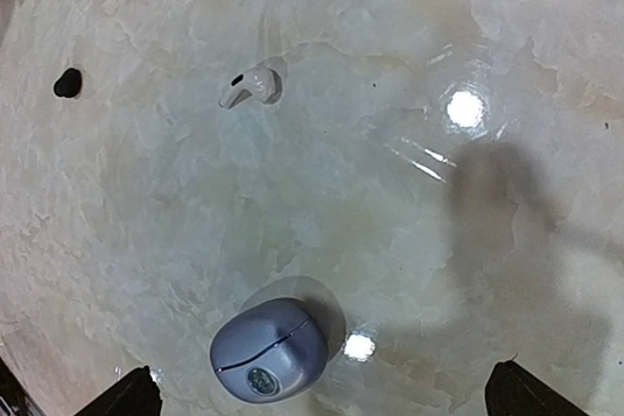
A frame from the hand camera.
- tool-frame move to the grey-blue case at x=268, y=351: left: 2 cm, down: 5 cm and forward: 6 cm
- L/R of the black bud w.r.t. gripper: left
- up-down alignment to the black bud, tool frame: up: 6 cm
